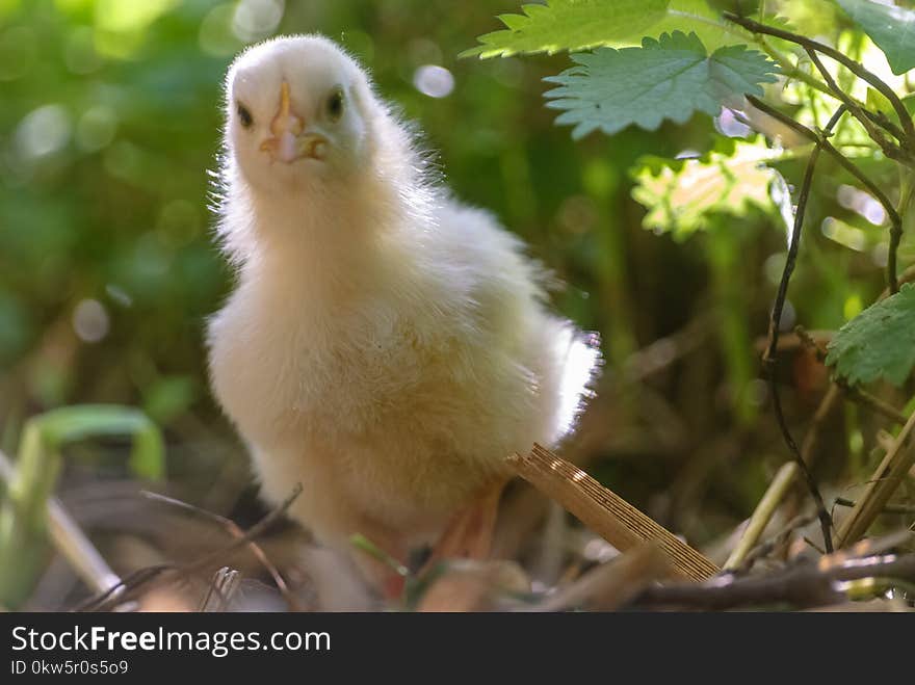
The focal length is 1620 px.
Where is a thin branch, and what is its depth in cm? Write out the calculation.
Pixel: (776, 330)
Endpoints: (826, 548), (841, 105)
Apparent size = √((841 − 826)² + (548 − 105)²) = 443 px
Actual size ≈ 7.6 cm
Distance from the camera = focal length × actual size / apparent size = 1620 × 7.6 / 443 = 27.8 cm
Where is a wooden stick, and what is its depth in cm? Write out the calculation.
Pixel: (606, 510)
Endpoints: (513, 454), (712, 575)
Apparent size = √((712 − 513)² + (575 − 454)²) = 233 px
Actual size ≈ 4.2 cm
Distance from the camera = focal length × actual size / apparent size = 1620 × 4.2 / 233 = 29.2 cm
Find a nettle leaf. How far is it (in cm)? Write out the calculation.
Pixel: (655, 83)
Endpoints: (545, 96), (774, 64)
Apparent size = √((774 − 545)² + (96 − 64)²) = 231 px
Actual size ≈ 3.7 cm
Distance from the camera = focal length × actual size / apparent size = 1620 × 3.7 / 231 = 25.9 cm
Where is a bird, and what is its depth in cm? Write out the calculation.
Pixel: (372, 317)
Endpoints: (268, 43), (464, 554)
Apparent size = √((464 − 268)² + (554 − 43)²) = 547 px
Actual size ≈ 10.4 cm
Distance from the camera = focal length × actual size / apparent size = 1620 × 10.4 / 547 = 30.8 cm
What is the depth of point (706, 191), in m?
0.321
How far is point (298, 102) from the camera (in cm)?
29.1
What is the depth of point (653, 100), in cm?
25.3
